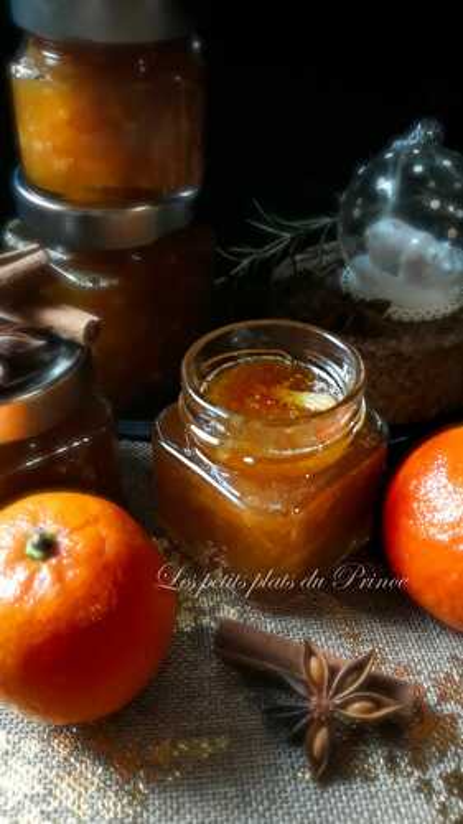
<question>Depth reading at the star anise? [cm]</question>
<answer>approx. 42.4cm</answer>
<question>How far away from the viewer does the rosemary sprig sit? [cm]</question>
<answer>approx. 54.5cm</answer>
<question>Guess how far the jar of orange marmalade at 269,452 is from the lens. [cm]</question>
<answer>approx. 44.6cm</answer>
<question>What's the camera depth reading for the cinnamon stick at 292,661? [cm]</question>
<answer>approx. 43.7cm</answer>
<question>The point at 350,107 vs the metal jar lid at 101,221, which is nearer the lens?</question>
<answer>the metal jar lid at 101,221</answer>
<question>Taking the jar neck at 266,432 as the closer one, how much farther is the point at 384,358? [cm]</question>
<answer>approx. 7.0cm</answer>
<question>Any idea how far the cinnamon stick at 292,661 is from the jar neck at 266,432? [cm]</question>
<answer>approx. 7.0cm</answer>
